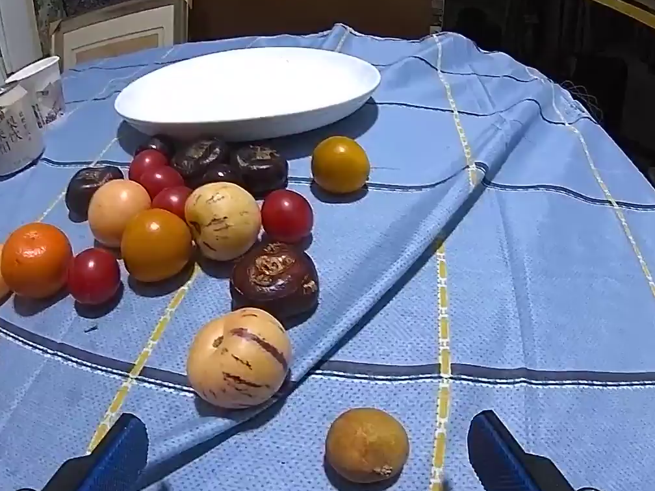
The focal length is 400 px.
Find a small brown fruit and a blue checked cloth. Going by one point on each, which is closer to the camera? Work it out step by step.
Small brown fruit: pixel (366, 445), depth: about 12.3 cm
Blue checked cloth: pixel (485, 275), depth: about 20.3 cm
Compare the depths: 12.3 < 20.3
Closer to the camera: small brown fruit
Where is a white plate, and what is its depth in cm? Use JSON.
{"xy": [272, 91], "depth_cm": 37.7}
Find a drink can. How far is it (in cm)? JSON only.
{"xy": [5, 114], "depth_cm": 26.8}
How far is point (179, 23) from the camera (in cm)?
109.1
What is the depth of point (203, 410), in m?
0.157
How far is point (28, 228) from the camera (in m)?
0.185
